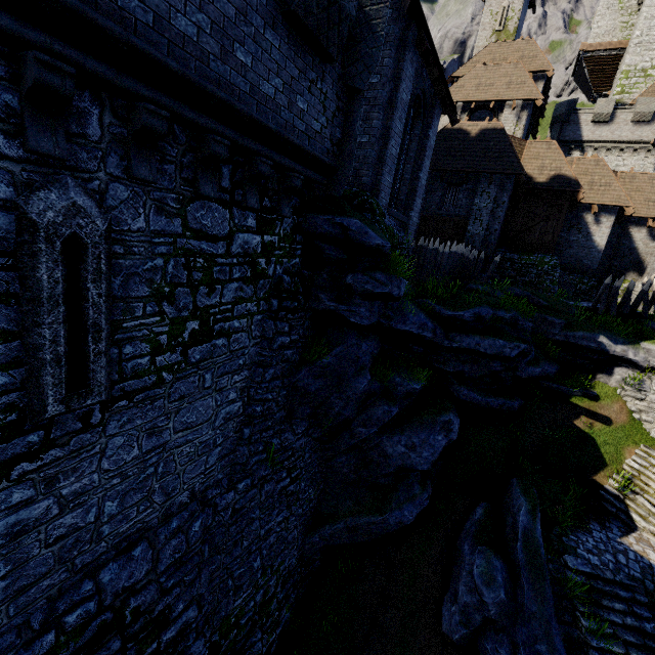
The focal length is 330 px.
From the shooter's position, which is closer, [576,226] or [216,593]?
[216,593]

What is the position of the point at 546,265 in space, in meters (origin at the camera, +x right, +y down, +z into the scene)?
(12.96, -3.67, 19.42)

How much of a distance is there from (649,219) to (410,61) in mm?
22420

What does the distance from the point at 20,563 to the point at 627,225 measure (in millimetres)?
32242

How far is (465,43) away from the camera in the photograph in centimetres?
7188

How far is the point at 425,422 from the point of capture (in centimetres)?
1102

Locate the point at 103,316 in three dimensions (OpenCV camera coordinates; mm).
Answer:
(-2841, -137, 4160)

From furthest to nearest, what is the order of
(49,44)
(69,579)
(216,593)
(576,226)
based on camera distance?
(576,226) > (216,593) > (69,579) > (49,44)

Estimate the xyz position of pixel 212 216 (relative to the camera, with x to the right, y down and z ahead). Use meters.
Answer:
(-1.88, -1.81, 5.35)

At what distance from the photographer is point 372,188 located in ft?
32.6

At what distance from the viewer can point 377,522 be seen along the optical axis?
10633 mm

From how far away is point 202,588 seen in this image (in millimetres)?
6984

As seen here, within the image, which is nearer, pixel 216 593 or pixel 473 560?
pixel 216 593

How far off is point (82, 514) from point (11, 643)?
1584 mm

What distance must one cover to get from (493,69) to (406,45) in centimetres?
2051

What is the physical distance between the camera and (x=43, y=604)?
15.2 feet

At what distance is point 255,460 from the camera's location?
8070 mm

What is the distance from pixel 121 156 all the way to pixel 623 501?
18.4m

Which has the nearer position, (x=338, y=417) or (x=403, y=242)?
(x=338, y=417)

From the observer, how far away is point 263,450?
27.4 ft

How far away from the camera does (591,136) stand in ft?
103

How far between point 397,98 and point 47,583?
41.7 feet

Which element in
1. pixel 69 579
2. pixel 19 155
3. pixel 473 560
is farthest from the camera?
pixel 473 560
